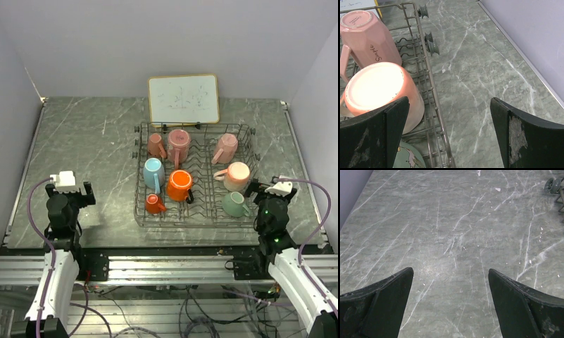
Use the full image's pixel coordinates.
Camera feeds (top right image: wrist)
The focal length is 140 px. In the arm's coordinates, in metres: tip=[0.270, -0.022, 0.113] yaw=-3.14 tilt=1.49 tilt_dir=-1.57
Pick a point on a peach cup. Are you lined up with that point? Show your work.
Peach cup: at (378, 87)
Going straight down, the gripper lands at: (454, 129)
Offset right in the picture ≈ -0.092 m
Offset up in the picture ≈ 0.021 m
Picture right, in the arm's axes = (cos(yaw), sin(yaw)) = (cos(-3.14), sin(-3.14)) = (-1.000, -0.002)
Picture up, in the arm's axes = (-sin(yaw), cos(yaw)) = (0.002, -1.000)
Move = offset right · picture right + offset up · picture up = -0.092 · (-1.000, -0.002) + 0.021 · (0.002, -1.000) = (0.092, -0.021) m
Goal = tip + move = (0.270, -0.022) + (0.092, -0.021) = (0.362, -0.043) m
Length of the move = √(0.092² + (-0.021)²) = 0.094 m
Lined up (within 0.02 m)? 0.094 ≥ 0.02, so no
